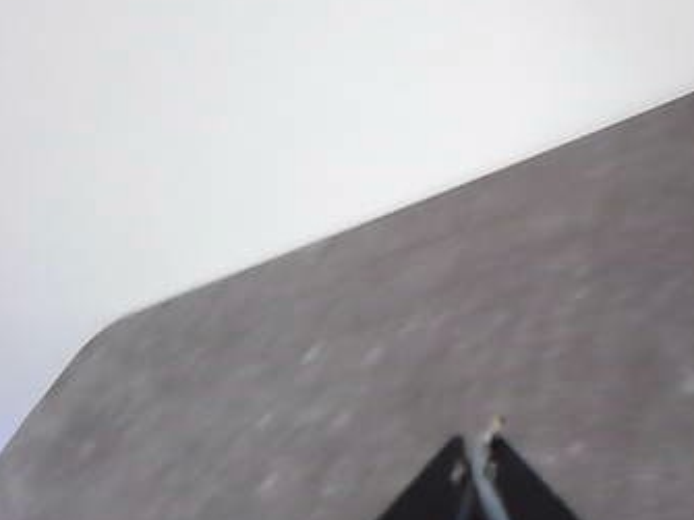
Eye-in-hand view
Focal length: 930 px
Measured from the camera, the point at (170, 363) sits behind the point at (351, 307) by 5 inches.
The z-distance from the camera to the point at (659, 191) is 26 inches.
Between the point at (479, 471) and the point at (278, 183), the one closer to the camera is the point at (479, 471).
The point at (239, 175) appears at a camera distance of 37 inches.
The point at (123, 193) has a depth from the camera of 39 inches.
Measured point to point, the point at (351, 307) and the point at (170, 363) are 9 inches apart.
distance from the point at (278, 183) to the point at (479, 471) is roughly 32 inches
